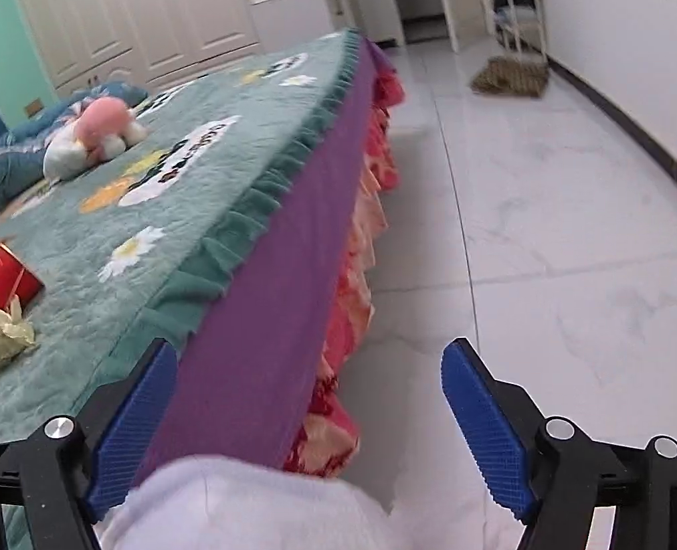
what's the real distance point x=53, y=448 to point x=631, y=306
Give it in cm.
99.6
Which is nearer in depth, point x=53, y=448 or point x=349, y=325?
point x=53, y=448
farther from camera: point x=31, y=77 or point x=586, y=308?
point x=31, y=77
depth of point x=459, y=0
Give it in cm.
262.9
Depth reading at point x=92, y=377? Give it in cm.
21.5
